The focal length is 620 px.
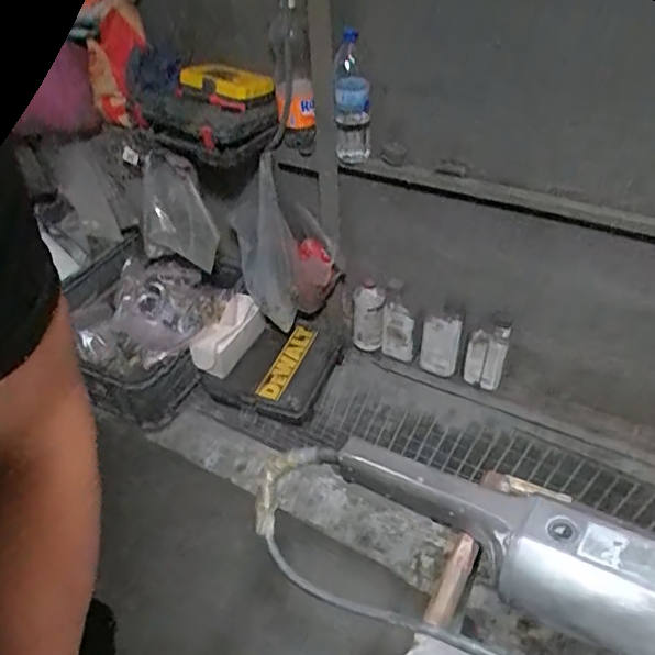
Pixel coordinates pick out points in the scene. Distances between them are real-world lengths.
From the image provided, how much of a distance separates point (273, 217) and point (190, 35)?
0.400m

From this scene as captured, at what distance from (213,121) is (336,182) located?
0.287 m

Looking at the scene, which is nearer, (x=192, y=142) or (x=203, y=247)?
(x=192, y=142)

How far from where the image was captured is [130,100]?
123.8 cm

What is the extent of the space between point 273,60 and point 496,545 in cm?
102.9

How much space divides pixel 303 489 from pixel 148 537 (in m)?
0.339

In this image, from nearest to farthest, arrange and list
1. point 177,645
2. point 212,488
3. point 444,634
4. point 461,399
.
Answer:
point 444,634, point 177,645, point 212,488, point 461,399

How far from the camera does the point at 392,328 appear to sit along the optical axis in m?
1.497

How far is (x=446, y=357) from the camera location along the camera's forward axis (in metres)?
1.483

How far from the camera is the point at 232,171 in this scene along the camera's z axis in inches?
53.91

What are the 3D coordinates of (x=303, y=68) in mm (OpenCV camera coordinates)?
(-45, -496, 1185)

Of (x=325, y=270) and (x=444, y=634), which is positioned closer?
(x=444, y=634)

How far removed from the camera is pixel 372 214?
133.5cm

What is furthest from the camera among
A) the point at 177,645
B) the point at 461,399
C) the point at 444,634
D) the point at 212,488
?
the point at 461,399

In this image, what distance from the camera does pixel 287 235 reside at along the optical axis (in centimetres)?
140.4

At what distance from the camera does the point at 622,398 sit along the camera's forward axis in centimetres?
143.9

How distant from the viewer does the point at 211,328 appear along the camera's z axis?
1441 mm

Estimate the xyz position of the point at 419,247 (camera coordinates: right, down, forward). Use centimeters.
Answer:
(20.4, -17.7, 137.6)

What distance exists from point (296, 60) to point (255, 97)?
0.426 feet

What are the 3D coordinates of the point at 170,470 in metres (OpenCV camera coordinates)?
(-0.352, 0.322, 1.391)

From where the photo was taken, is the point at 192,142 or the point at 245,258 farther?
the point at 245,258

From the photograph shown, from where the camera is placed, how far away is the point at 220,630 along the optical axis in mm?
1153

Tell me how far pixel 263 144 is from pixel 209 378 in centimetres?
56.6
